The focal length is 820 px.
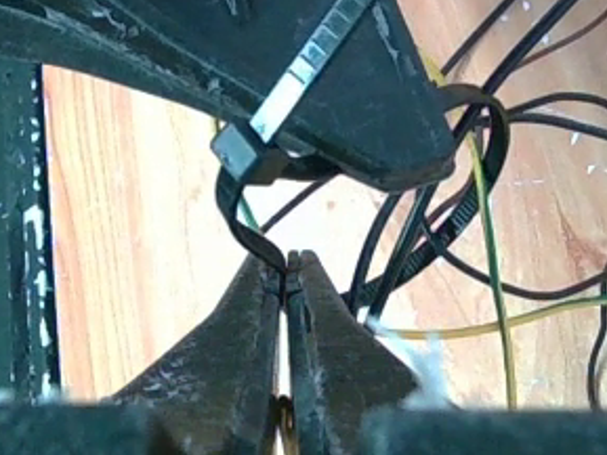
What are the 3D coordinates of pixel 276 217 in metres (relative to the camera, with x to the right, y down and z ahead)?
(-0.010, -0.004, 0.290)

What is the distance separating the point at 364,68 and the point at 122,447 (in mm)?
95

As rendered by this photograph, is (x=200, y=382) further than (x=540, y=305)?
No

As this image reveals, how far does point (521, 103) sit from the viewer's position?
0.26 m

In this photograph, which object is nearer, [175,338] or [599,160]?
[599,160]

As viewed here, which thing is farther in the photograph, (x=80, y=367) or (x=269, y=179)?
(x=80, y=367)

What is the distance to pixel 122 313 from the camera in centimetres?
31.6

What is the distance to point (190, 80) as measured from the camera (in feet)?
0.40

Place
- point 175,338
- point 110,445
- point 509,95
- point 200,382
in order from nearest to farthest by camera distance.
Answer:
point 110,445 < point 200,382 < point 509,95 < point 175,338

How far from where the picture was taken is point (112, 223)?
32.8 cm

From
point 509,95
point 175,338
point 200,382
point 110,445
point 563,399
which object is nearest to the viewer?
point 110,445

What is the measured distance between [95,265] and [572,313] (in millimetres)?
184

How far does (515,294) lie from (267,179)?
5.42 inches

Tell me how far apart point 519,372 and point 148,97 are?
7.24 inches

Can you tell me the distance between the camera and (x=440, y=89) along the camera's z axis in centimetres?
12.6

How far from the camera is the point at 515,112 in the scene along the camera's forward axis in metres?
0.26

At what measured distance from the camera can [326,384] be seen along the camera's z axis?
0.09 meters

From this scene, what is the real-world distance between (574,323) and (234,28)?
154 mm

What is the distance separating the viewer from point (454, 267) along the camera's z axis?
0.26m

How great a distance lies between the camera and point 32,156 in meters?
0.36

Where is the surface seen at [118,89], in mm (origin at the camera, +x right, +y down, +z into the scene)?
(-79, -59, 344)

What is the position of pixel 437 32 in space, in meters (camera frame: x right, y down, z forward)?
(0.046, -0.067, 0.276)

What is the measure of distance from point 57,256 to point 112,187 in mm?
38
